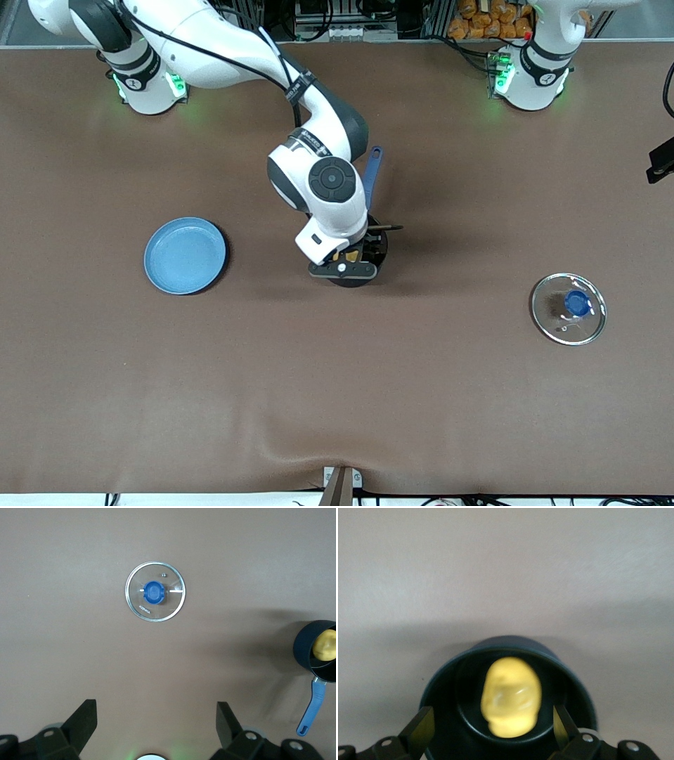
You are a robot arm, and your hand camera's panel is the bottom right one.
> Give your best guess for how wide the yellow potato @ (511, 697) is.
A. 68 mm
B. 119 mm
A.
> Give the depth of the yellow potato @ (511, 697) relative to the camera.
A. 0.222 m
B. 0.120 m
A.
